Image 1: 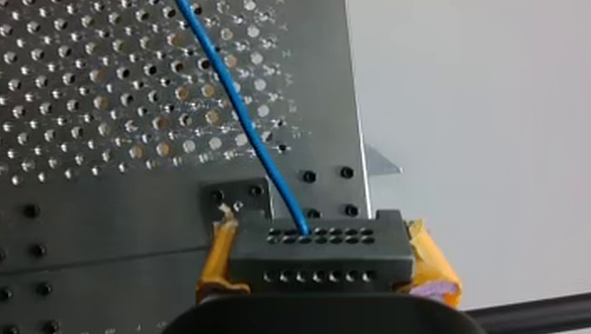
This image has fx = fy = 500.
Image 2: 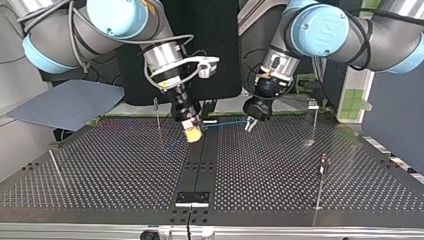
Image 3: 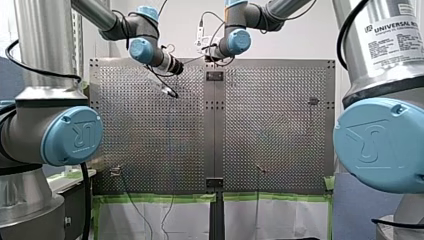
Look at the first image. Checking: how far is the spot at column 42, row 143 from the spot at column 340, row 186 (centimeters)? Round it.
~23 centimetres.
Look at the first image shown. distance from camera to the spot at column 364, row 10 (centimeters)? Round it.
~40 centimetres.
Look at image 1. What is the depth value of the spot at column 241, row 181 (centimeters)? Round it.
~39 centimetres.
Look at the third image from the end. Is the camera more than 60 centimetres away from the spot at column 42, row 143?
No.
